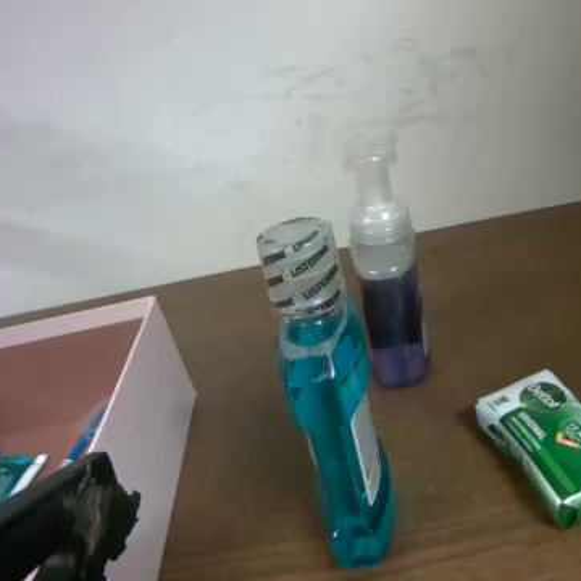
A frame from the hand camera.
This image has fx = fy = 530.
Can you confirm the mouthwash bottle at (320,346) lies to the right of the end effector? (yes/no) No
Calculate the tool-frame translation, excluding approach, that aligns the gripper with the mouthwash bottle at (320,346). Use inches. Left 0.8 in, down 1.5 in
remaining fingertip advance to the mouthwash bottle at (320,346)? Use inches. About 4.4 in
